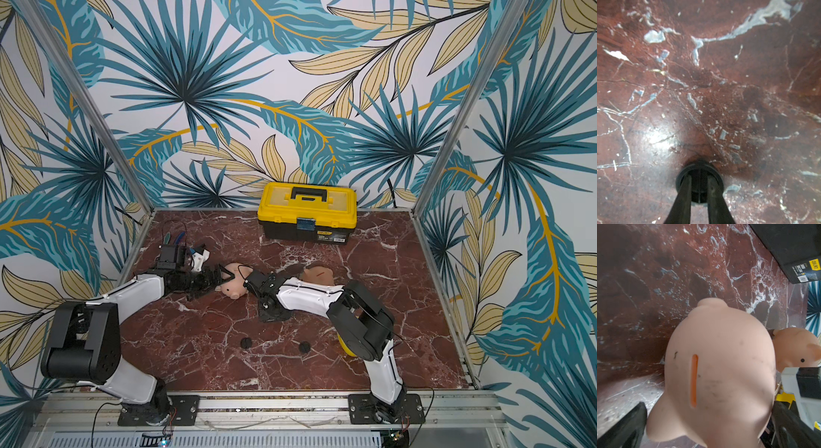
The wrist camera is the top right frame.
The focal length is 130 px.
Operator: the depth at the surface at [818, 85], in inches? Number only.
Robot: 3.3
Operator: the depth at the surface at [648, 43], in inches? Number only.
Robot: 3.0
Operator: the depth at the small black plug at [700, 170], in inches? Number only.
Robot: 3.7
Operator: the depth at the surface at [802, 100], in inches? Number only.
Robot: 3.4
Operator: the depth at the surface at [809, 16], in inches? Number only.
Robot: 3.0
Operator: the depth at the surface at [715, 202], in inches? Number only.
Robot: 2.8
